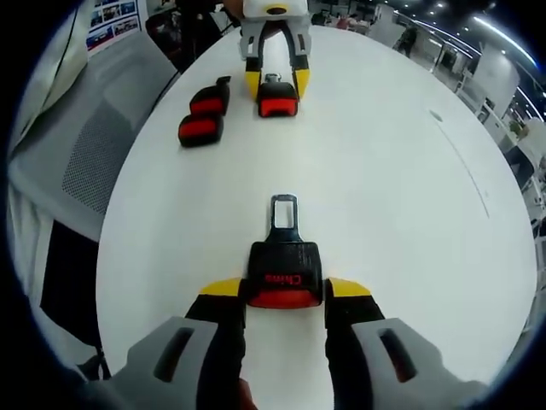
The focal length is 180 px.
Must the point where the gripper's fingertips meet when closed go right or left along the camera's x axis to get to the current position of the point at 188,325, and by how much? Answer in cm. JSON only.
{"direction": "left", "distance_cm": 4.1}

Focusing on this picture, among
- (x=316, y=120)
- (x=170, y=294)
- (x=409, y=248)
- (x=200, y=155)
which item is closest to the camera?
(x=170, y=294)

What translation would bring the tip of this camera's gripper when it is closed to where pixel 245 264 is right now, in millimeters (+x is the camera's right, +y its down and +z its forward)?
(-30, -13, 14)

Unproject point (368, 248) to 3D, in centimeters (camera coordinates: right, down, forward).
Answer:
(8.3, 4.1, 14.7)

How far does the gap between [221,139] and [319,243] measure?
16.7cm

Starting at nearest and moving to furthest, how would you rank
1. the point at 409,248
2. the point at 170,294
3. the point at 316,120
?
the point at 170,294 < the point at 409,248 < the point at 316,120

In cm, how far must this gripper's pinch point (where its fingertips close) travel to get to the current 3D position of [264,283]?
2.1

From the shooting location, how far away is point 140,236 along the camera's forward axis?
144 mm

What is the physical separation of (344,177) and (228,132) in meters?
0.15

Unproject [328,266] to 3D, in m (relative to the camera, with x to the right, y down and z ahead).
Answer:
(0.042, 0.052, 0.140)

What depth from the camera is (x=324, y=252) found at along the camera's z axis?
0.478 feet

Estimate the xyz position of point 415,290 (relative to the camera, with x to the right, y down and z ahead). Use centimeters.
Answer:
(13.7, 8.7, 12.4)

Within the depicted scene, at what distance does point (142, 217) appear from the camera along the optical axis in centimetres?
15.5

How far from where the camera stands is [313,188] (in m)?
0.18

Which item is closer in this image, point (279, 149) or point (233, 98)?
point (279, 149)

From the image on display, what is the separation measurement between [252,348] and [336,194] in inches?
6.29

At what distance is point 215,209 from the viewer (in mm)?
162

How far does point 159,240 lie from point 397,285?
23.1 cm

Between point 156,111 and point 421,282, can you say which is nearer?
point 421,282

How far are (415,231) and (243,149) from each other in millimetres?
217

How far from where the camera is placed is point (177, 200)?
166 millimetres

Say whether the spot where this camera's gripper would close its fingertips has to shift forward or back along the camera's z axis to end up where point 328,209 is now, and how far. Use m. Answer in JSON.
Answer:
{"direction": "forward", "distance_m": 0.040}

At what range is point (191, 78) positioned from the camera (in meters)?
0.33

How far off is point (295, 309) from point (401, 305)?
10.2 centimetres

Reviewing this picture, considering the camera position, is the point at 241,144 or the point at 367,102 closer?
the point at 241,144

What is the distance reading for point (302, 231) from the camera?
15.5 centimetres

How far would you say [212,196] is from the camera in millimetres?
169
